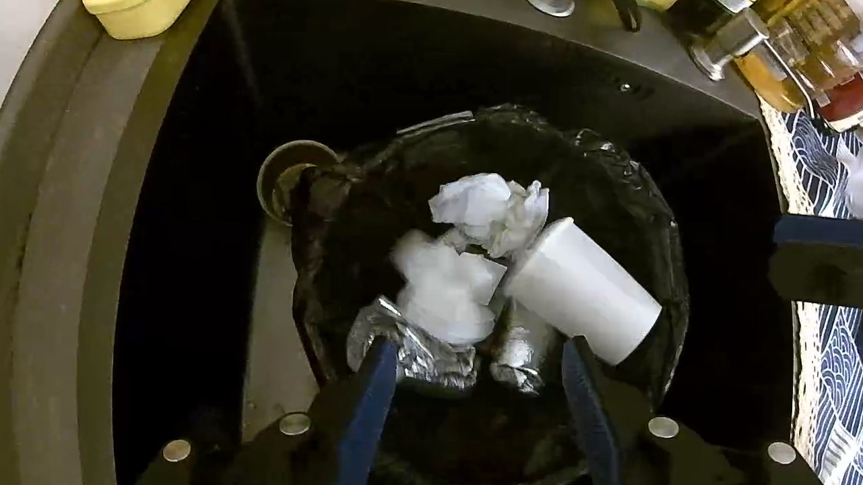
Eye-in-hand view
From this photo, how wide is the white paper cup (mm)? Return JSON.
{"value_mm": 61}
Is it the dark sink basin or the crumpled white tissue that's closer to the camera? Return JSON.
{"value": "dark sink basin"}
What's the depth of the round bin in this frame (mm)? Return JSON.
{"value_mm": 269}
